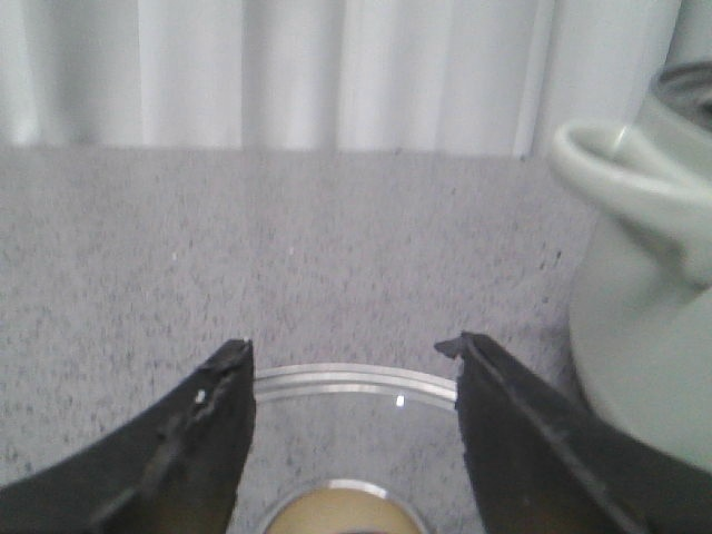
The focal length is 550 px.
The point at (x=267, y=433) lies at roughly 23 cm from the camera.
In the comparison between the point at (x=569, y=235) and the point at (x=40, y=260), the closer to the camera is the point at (x=40, y=260).
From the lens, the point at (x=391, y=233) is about 40 cm away.
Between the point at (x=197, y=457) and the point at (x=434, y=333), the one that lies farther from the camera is the point at (x=434, y=333).
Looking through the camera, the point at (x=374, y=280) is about 34 cm away.
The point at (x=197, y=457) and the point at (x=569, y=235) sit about 38 cm from each other.
